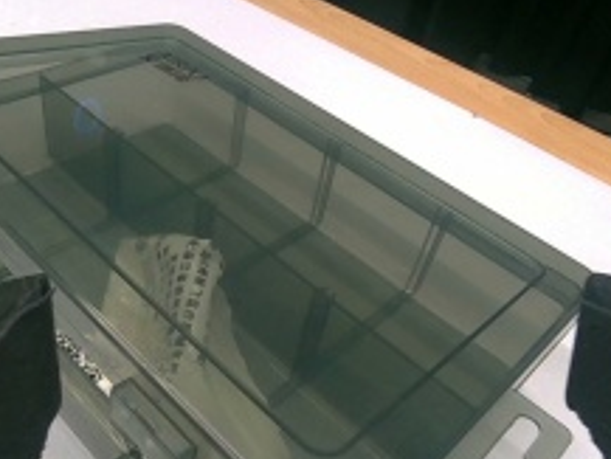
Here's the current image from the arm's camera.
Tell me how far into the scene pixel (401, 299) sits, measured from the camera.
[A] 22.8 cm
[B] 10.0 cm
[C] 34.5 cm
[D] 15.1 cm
A
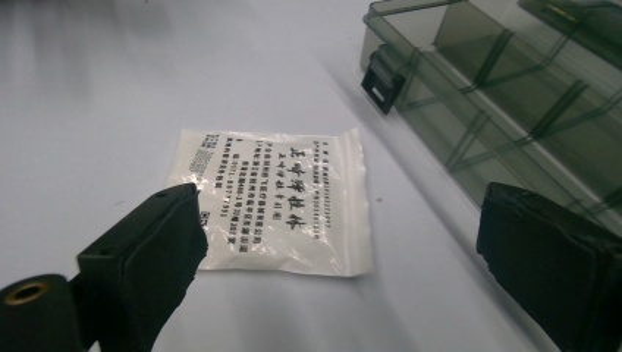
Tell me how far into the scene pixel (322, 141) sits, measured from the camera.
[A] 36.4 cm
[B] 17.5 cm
B
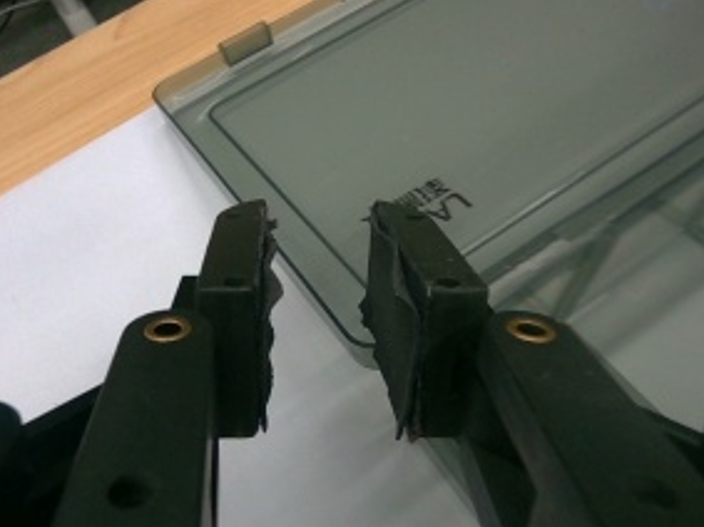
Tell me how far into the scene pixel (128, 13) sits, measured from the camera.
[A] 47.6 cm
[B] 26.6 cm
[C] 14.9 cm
B
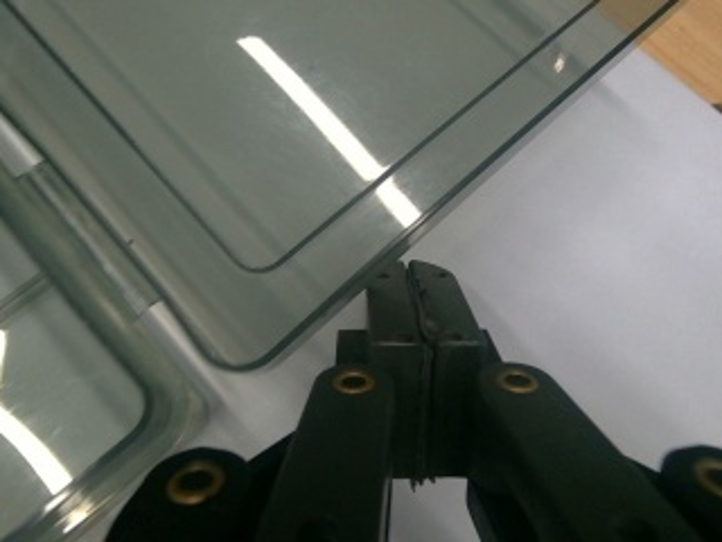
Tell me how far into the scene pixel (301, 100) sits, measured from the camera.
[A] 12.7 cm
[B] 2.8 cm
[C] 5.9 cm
A
